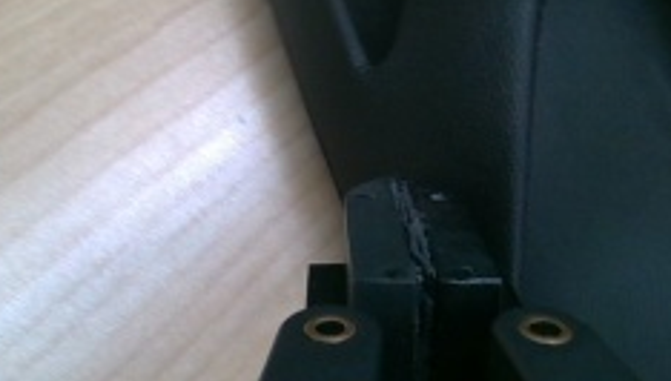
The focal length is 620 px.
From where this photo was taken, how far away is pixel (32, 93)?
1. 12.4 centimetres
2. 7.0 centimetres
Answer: 1. 12.4 centimetres
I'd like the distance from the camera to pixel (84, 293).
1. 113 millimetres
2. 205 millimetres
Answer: 1. 113 millimetres
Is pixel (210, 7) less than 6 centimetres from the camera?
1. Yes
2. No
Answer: 2. No
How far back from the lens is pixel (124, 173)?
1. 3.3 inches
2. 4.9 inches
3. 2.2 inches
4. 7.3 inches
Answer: 2. 4.9 inches
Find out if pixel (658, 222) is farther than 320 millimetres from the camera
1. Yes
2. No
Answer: 2. No
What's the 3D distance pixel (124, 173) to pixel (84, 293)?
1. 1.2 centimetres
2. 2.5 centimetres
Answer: 2. 2.5 centimetres
